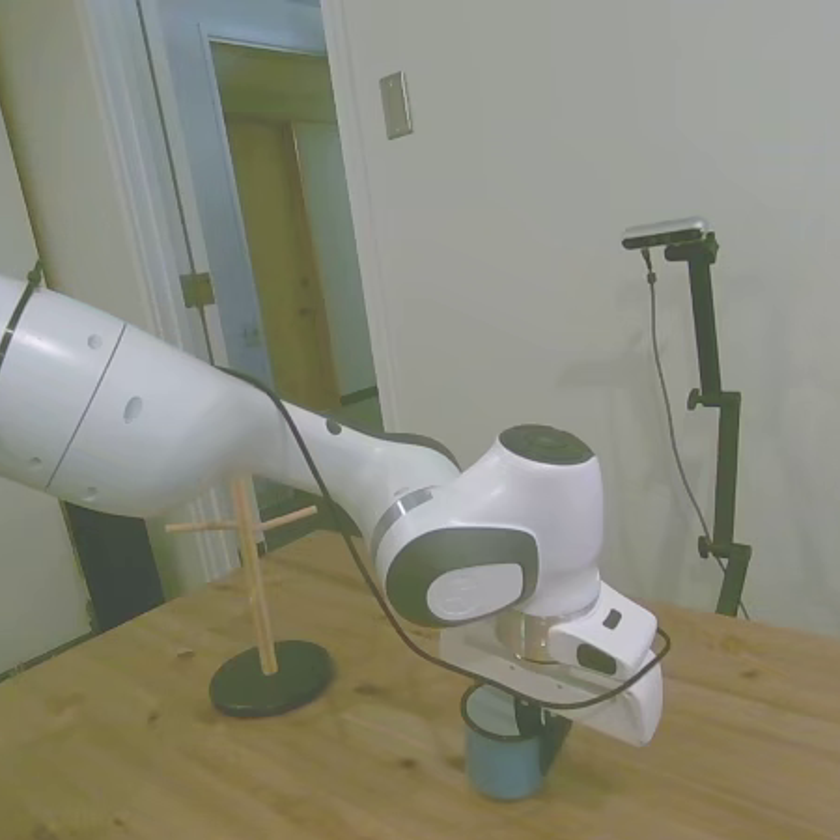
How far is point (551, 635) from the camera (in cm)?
55.8
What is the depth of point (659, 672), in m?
0.578
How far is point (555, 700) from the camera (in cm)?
61.7
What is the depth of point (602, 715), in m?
0.595
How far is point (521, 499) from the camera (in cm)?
50.7
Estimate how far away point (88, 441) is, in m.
0.382
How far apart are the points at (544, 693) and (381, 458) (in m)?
0.243
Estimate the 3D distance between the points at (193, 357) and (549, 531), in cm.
26.4
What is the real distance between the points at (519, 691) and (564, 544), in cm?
18.3
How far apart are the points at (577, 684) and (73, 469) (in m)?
0.414
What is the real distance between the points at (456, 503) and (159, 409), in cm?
20.6
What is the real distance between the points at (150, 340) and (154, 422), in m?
0.052
